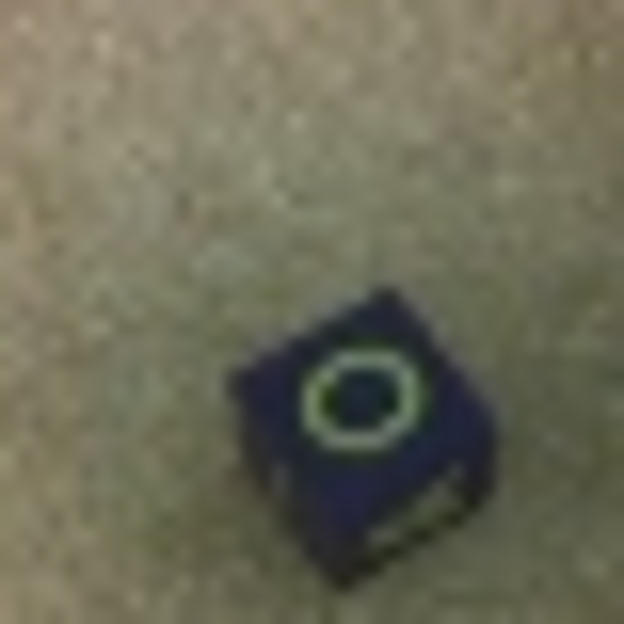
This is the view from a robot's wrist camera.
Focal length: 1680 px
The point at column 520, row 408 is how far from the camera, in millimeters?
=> 332 mm.
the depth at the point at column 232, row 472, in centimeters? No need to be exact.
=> 33 cm.
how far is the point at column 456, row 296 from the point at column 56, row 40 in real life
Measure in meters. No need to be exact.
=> 0.11 m.
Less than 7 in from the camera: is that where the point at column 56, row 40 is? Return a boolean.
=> False
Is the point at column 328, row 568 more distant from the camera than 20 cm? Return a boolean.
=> True
